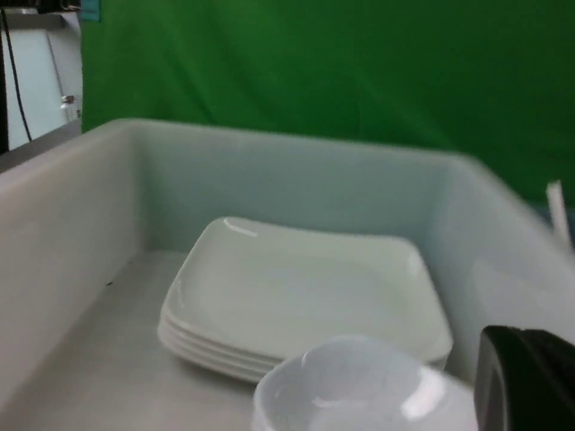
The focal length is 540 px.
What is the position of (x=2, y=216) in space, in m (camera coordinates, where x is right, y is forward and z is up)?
(-0.181, 0.357, -0.001)

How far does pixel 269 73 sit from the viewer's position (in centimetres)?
62.7

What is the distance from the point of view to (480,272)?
1.533 ft

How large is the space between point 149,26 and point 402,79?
0.953 ft

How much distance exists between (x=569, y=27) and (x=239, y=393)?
1.721 feet

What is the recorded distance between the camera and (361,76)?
622 mm

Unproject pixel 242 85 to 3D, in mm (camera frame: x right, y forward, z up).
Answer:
(-52, 633, 150)

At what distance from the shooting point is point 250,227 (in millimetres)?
583

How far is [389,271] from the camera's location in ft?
1.79

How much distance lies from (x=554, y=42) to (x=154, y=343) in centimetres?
53.0

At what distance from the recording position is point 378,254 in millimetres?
571

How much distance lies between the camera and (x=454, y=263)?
1.746 feet

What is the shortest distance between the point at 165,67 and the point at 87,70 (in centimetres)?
8.9

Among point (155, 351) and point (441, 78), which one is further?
point (441, 78)

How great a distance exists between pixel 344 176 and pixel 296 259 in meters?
0.12

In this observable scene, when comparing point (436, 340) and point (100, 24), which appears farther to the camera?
point (100, 24)

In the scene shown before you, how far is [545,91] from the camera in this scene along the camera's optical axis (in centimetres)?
61.9

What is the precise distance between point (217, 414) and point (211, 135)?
312mm

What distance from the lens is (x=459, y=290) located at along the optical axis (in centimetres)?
50.4

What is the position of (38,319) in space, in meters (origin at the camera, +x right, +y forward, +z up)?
(-0.184, 0.413, -0.077)

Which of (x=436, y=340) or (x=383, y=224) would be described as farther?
(x=383, y=224)
